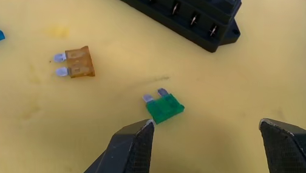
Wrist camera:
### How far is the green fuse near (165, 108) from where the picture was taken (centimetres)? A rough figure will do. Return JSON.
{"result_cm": 13}

